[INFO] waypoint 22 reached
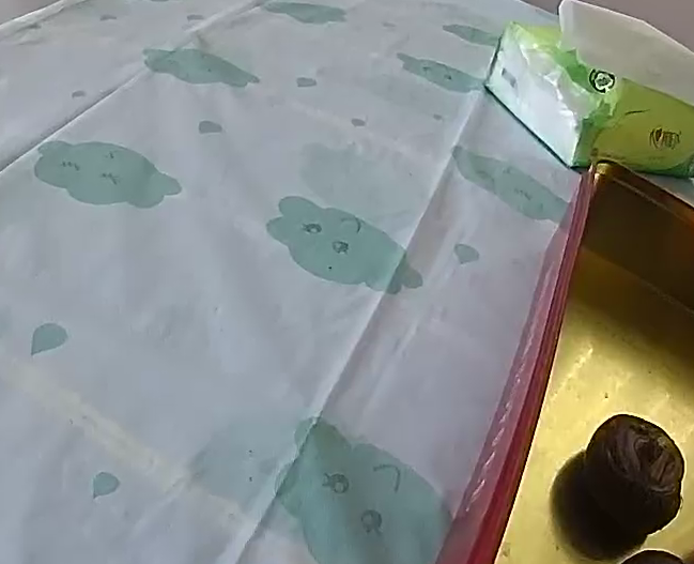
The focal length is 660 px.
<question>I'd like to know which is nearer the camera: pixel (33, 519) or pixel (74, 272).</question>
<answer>Pixel (33, 519), I think.</answer>
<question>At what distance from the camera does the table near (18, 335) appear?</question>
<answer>7.8 inches.</answer>
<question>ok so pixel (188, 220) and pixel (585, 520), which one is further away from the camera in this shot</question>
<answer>Probably pixel (188, 220).</answer>
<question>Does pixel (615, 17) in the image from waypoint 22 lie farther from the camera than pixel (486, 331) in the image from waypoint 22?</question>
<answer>Yes.</answer>
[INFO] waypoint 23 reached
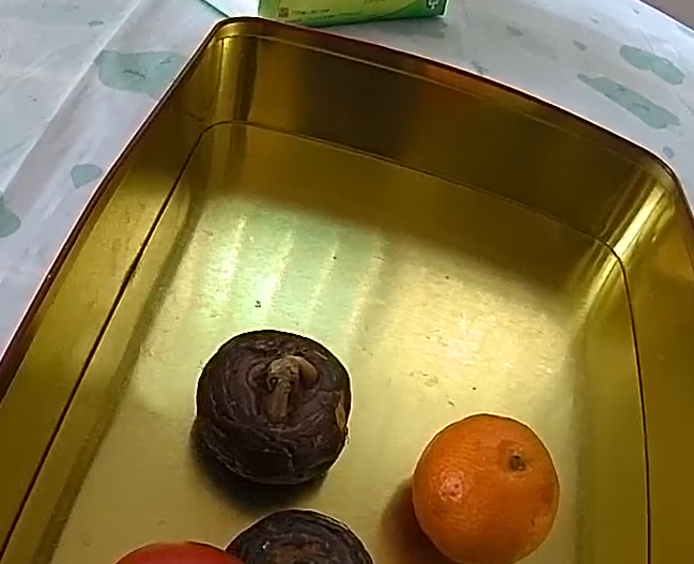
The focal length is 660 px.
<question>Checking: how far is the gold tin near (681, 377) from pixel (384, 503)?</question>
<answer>approx 4.3 inches</answer>
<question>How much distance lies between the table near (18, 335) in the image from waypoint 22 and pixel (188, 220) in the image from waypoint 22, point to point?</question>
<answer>About 3.4 inches.</answer>
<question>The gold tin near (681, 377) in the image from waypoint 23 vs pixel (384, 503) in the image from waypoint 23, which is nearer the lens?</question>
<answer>Pixel (384, 503) in the image from waypoint 23 is nearer the lens.</answer>
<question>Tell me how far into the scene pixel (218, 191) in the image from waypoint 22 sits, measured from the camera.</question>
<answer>Estimated at 10.9 inches.</answer>
